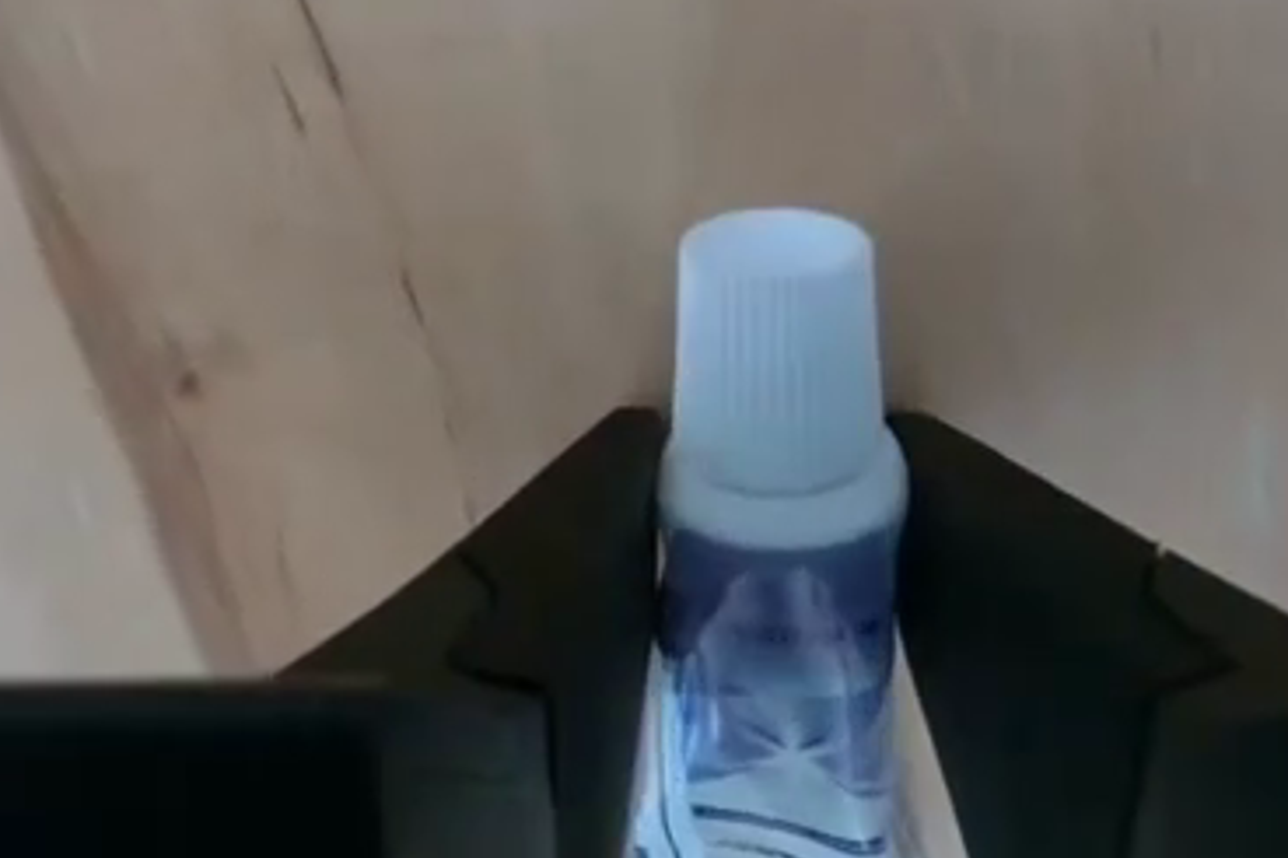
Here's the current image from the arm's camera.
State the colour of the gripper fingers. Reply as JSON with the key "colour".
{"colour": "black"}

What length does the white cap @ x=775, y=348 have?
about 2.2 cm

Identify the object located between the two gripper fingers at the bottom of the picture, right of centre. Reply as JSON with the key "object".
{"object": "tube with a ridged screw cap"}

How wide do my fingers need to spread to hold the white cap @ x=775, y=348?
about 1.6 cm

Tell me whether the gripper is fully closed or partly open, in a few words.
Partly open, around an object

